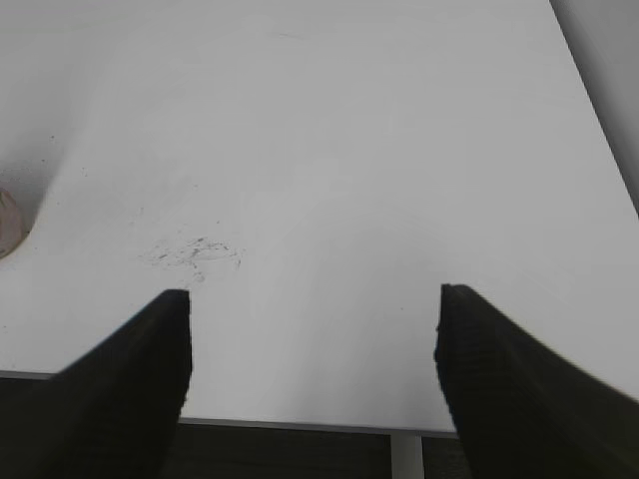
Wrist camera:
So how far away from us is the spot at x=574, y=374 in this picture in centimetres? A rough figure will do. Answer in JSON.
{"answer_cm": 8}
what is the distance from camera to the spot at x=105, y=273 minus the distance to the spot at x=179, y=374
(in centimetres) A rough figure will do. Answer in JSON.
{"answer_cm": 29}
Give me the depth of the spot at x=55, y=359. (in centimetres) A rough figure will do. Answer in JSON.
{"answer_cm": 36}
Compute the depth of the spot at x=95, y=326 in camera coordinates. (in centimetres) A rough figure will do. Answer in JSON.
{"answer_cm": 37}
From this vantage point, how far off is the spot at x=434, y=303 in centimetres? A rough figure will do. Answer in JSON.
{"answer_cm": 38}
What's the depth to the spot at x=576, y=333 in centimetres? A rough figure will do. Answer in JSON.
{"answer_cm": 37}
